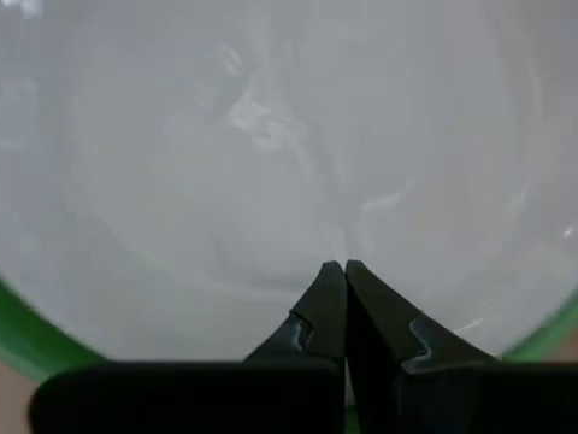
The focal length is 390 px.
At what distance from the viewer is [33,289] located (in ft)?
0.479

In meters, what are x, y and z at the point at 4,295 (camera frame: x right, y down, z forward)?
(-0.100, 0.028, 0.142)

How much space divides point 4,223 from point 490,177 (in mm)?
203

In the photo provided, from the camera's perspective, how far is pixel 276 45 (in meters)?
0.179

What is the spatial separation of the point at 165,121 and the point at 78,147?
0.036m

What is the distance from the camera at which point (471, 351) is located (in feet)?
0.194

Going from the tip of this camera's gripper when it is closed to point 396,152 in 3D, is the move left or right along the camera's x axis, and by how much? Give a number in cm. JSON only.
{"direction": "right", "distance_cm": 3.2}

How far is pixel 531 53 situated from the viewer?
18.1cm

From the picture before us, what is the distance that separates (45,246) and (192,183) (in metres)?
0.059

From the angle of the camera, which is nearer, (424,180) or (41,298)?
(41,298)

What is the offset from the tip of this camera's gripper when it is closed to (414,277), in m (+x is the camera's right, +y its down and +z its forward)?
(0.037, 0.007, 0.053)

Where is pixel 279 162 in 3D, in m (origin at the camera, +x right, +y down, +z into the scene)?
(-0.004, -0.024, 0.174)

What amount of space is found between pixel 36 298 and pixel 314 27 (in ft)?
0.525

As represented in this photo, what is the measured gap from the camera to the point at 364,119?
176 mm

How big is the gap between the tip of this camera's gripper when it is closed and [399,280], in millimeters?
60

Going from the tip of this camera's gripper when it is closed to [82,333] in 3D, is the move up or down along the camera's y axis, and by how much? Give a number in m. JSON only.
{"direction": "down", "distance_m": 0.023}

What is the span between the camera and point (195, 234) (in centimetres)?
16.4

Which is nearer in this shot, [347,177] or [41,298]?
[41,298]

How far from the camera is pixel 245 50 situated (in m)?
0.178

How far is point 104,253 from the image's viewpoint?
156 millimetres

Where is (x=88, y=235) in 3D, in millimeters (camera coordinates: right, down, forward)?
(-79, 7, 157)

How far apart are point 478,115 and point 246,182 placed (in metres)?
0.113

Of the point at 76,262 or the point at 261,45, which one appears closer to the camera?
the point at 76,262

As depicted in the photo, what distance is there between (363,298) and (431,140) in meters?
0.121

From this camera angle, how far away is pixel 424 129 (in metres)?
0.177
